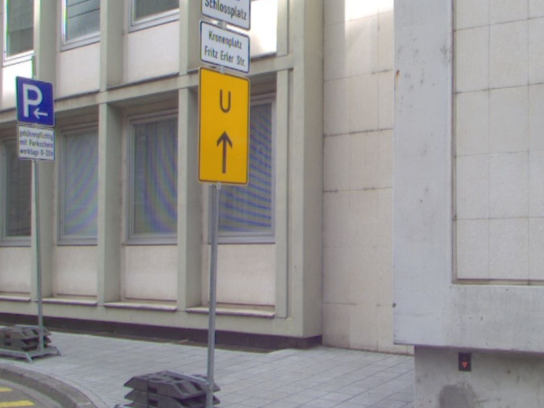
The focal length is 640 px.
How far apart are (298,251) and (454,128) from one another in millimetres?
4219

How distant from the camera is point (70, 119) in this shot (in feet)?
42.2

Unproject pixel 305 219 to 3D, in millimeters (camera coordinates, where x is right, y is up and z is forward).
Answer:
(494, -219, 9137)

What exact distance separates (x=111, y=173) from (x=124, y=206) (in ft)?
2.05

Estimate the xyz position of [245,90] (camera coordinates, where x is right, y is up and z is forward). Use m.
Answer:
(-0.22, 0.93, 5.57)

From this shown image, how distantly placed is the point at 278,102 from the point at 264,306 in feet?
9.75

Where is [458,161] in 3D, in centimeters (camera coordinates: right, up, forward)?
(154, 33, 524)

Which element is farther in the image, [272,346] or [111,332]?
[111,332]

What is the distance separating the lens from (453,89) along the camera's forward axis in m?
5.31

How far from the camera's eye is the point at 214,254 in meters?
10.5

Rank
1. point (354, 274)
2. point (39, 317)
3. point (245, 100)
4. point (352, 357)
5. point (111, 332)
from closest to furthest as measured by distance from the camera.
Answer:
point (245, 100) < point (352, 357) < point (354, 274) < point (111, 332) < point (39, 317)

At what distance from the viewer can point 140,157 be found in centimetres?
1195

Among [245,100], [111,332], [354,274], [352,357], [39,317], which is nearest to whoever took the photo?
[245,100]

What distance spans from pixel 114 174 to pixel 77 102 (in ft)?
5.20

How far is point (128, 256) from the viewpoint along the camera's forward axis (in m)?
11.6

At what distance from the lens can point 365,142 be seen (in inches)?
363

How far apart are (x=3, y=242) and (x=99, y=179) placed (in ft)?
10.4

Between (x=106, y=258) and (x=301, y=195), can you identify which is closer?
(x=301, y=195)

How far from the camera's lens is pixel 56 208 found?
1293 cm

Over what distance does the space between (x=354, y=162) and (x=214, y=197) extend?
2.50 meters

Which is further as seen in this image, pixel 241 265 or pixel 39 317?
pixel 39 317

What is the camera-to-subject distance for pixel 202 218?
10.7 meters

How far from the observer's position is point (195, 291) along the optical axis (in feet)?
34.3
